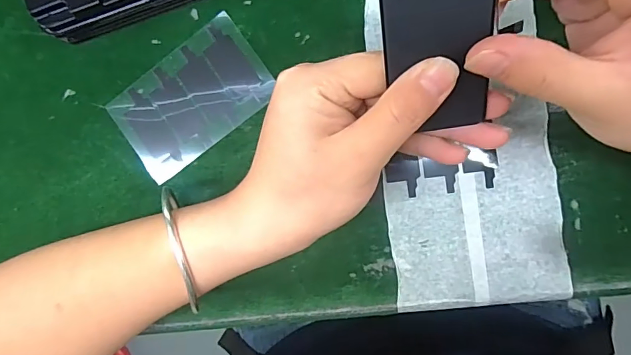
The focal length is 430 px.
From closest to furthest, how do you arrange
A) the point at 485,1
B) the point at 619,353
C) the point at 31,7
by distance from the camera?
1. the point at 485,1
2. the point at 31,7
3. the point at 619,353

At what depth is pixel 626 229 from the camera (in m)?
0.247

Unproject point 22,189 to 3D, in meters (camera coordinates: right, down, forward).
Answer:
(-0.193, 0.008, 0.274)

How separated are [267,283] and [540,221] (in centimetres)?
15.9

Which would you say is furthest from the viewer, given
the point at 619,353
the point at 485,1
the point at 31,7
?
the point at 619,353

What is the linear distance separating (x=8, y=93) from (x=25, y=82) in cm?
1.2

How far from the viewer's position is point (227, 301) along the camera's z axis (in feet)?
0.873

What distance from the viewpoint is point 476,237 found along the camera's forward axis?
0.253 m

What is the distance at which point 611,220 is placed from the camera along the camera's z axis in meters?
0.247

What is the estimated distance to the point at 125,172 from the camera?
26.6cm

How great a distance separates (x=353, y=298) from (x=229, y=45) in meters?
0.167

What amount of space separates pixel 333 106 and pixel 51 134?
0.200 metres

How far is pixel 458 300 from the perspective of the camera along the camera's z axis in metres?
0.255

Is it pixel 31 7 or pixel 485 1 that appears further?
pixel 31 7

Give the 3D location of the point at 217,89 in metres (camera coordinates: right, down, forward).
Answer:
(-0.060, -0.053, 0.258)

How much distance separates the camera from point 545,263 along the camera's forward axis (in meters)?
0.251

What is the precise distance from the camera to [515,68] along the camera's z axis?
155 millimetres

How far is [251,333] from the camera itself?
0.497 metres

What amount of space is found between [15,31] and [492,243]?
32.3 centimetres

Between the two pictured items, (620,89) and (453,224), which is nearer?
(620,89)

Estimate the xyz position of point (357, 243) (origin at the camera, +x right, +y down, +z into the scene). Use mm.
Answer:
(24, 38, 259)

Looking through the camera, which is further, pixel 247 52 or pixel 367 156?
pixel 247 52

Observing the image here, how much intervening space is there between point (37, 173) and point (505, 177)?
0.938 ft
